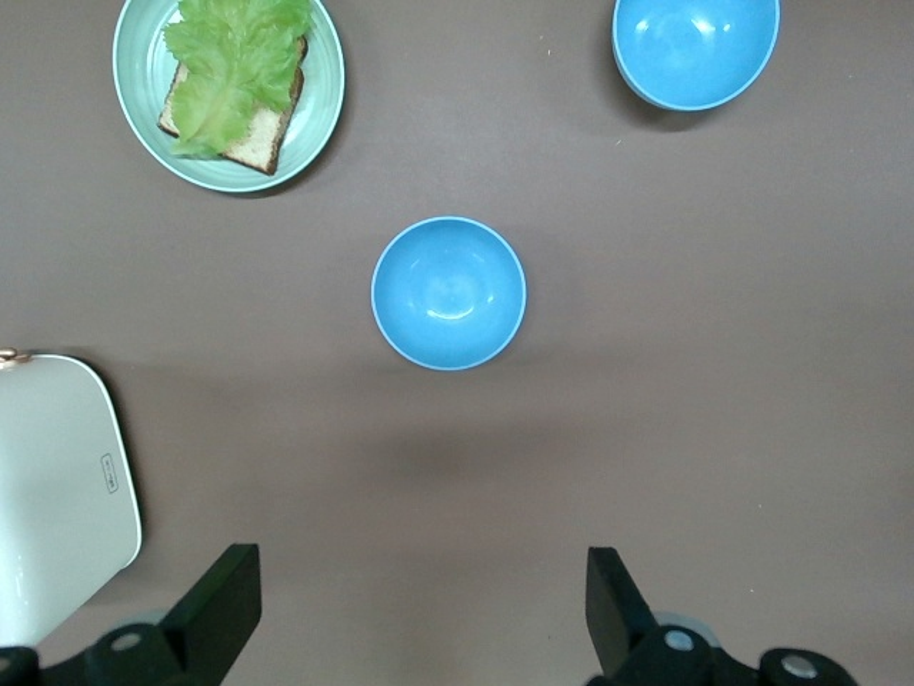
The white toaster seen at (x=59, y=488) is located 43.6 centimetres from the end effector's fingertips.
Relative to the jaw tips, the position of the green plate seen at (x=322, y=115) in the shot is higher.
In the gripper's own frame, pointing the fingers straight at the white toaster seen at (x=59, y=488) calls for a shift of 32.2 centimetres to the left and 7.8 centimetres down.
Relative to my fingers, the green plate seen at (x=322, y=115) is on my left.
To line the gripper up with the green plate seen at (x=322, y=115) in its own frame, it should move 11.6 centimetres to the left and 24.3 centimetres up.
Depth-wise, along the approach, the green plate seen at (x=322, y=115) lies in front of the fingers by 35.5 centimetres.
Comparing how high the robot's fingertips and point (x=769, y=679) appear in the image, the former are higher.
